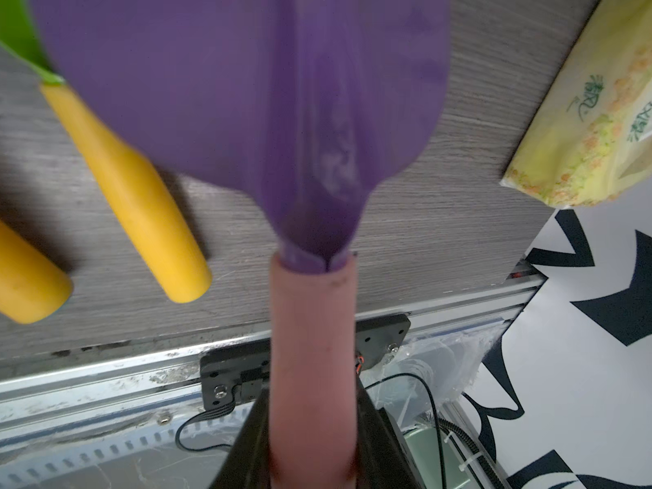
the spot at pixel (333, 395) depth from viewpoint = 6.4 cm
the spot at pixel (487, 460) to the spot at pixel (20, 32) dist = 62.4 cm
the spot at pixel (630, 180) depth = 18.3 cm
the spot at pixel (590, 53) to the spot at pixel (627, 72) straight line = 2.2 cm
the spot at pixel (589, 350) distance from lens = 32.1 cm
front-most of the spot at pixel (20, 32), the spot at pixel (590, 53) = the spot at pixel (20, 32)
